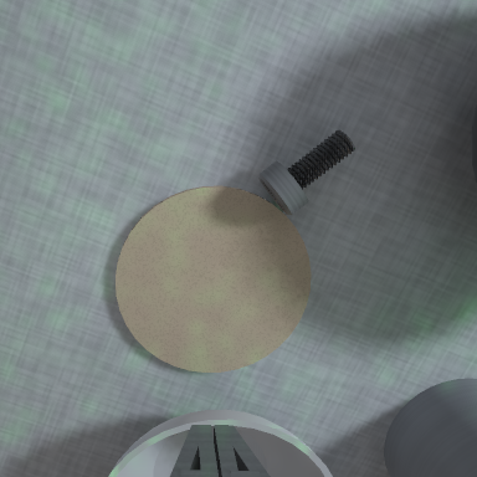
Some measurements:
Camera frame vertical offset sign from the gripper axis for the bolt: up
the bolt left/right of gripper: right
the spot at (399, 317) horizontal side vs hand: right
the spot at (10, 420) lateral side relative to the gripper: left
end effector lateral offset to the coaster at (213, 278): right: 0.9 centimeters
